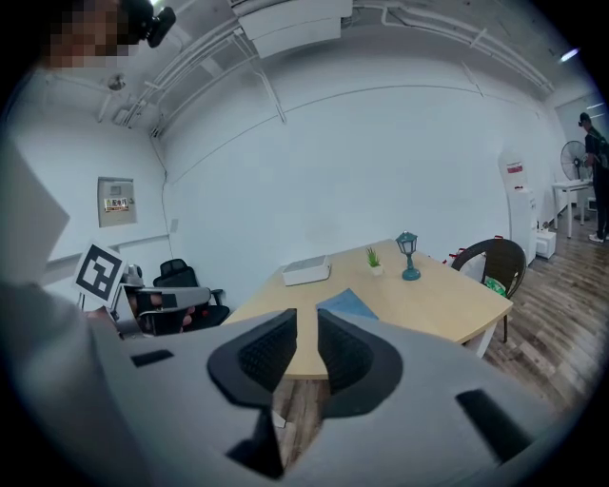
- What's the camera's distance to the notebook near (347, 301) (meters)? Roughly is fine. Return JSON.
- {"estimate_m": 0.47}
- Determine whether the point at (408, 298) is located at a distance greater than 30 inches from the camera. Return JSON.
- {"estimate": false}
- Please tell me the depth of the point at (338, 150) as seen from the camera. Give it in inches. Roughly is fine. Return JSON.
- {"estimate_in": 42}
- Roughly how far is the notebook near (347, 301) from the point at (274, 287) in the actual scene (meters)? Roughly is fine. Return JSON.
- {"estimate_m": 0.50}
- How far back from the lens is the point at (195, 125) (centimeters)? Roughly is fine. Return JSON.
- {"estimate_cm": 128}
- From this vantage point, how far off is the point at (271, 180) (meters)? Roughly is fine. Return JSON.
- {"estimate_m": 1.20}
